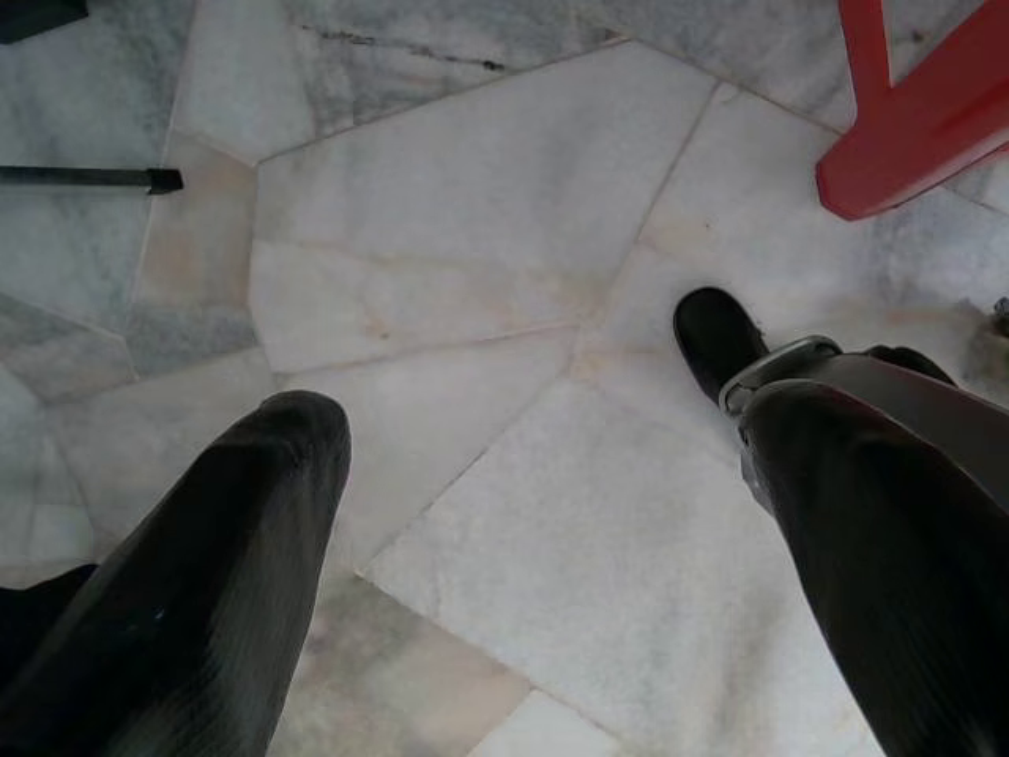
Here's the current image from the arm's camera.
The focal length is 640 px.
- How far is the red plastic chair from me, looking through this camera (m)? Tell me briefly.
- Around 0.372 metres.
